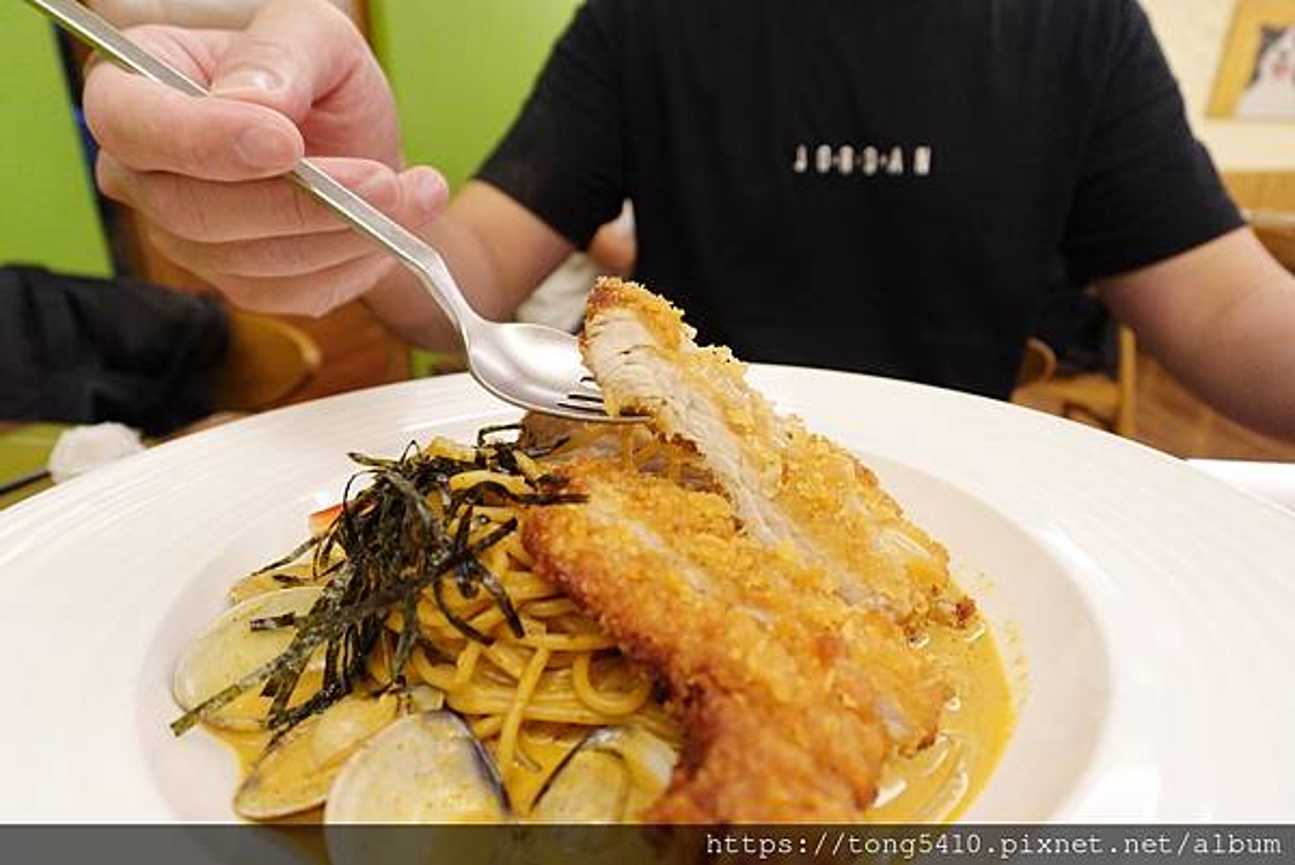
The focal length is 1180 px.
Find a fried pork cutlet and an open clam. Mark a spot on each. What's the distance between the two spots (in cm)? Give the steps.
Fried pork cutlet: at (737, 650), depth ≈ 24.5 cm
Open clam: at (419, 777), depth ≈ 25.0 cm
Difference in the image plane ≈ 7.2 cm
Depth difference = 25.0 - 24.5 = 0.5 cm
Straight-line distance = √(difference in the image plane² + depth difference²) = √(7.2² + 0.5²) = 7.2 cm
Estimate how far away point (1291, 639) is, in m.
0.264
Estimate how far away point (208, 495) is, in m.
0.344
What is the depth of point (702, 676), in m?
0.244
